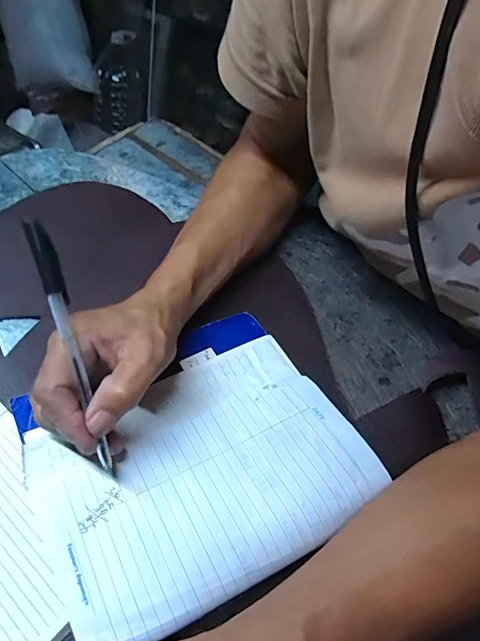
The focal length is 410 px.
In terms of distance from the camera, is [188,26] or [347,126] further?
[188,26]

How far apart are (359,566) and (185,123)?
1.847m

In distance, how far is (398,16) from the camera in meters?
0.212

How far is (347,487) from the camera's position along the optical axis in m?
0.260

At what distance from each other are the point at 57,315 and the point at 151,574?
15.9cm

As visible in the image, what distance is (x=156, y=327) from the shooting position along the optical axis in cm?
26.2

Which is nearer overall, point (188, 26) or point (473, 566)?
point (473, 566)

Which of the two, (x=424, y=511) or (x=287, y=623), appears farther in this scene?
(x=424, y=511)

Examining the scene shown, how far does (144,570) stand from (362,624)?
0.118 meters

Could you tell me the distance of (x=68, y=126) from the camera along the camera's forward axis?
1.688m

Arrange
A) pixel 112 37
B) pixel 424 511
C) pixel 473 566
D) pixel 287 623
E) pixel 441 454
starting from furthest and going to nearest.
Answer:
pixel 112 37, pixel 441 454, pixel 424 511, pixel 473 566, pixel 287 623

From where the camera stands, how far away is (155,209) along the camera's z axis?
0.446 metres

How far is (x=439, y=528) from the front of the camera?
0.218 meters

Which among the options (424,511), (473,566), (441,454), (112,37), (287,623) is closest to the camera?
(287,623)

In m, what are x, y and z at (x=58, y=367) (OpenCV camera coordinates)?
(-0.105, 0.028, 0.220)

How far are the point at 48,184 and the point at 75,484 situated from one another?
33.2cm

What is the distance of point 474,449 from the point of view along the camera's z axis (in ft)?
0.850

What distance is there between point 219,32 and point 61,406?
185.8 centimetres

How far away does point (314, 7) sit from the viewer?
24.9 cm

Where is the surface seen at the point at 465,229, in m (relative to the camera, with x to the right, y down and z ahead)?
(0.120, -0.046, 0.250)

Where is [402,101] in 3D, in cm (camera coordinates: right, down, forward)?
(7.4, -10.0, 22.2)

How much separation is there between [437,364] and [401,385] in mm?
36

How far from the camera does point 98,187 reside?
45.1cm
